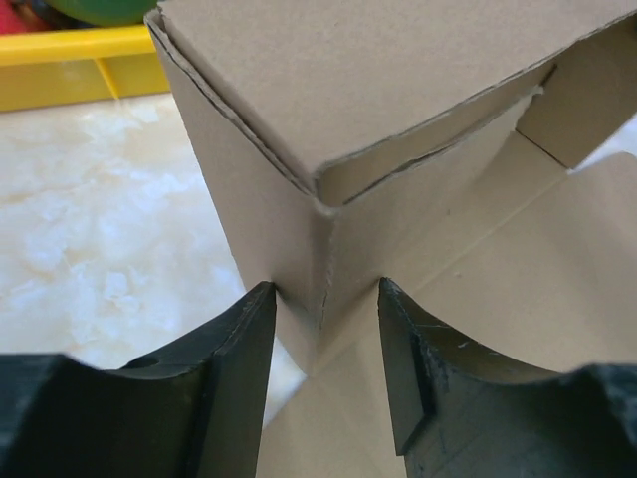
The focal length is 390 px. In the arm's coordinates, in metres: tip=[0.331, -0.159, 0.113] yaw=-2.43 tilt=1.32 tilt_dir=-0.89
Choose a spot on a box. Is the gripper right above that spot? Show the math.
Box: pixel (295, 92)
Going straight down, the gripper lands at: (326, 289)
Offset right in the picture ≈ -0.016 m
Offset up in the picture ≈ 0.014 m
Picture right, in the arm's axes = (cos(yaw), sin(yaw)) = (cos(-2.43), sin(-2.43)) = (-0.757, -0.653)
Picture up, in the arm's axes = (-sin(yaw), cos(yaw)) = (0.653, -0.757)
Move = offset right · picture right + offset up · picture up = -0.016 · (-0.757, -0.653) + 0.014 · (0.653, -0.757) = (0.021, 0.000) m
New position = tip + move = (0.331, -0.159) + (0.021, 0.000) = (0.352, -0.159) m
Length of the move = √(0.021² + 0.000²) = 0.021 m
Lined up (within 0.02 m)? 0.021 ≥ 0.02, so no
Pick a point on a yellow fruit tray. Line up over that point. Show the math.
Yellow fruit tray: pixel (52, 69)
Going straight down, the gripper lands at: (326, 289)
Offset right in the picture ≈ -0.169 m
Offset up in the picture ≈ 0.155 m
Picture right, in the arm's axes = (cos(yaw), sin(yaw)) = (cos(-2.43), sin(-2.43)) = (-0.757, -0.653)
Picture up, in the arm's axes = (-sin(yaw), cos(yaw)) = (0.653, -0.757)
Move = offset right · picture right + offset up · picture up = -0.169 · (-0.757, -0.653) + 0.155 · (0.653, -0.757) = (0.229, -0.007) m
New position = tip + move = (0.331, -0.159) + (0.229, -0.007) = (0.560, -0.166) m
Length of the move = √(0.229² + (-0.007)²) = 0.229 m
Lined up before moving (within 0.02 m)? 0.229 ≥ 0.02, so no
